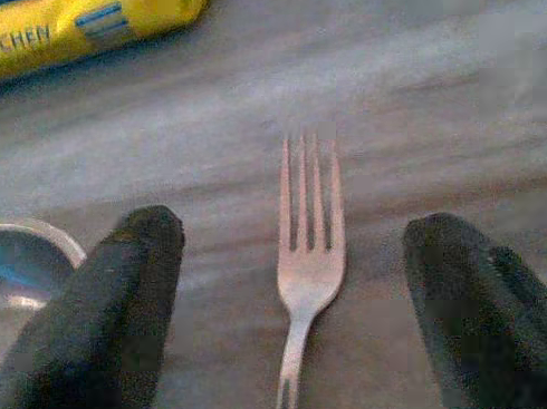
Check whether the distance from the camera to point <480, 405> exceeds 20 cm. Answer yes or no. No.
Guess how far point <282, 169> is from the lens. 18.5 cm.
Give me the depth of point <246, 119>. 22.0 cm.
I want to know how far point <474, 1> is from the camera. 24.3 cm.
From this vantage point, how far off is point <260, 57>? 26.3 cm.
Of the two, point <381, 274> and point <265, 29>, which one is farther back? Point <265, 29>.
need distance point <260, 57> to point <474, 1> 11.9 cm.
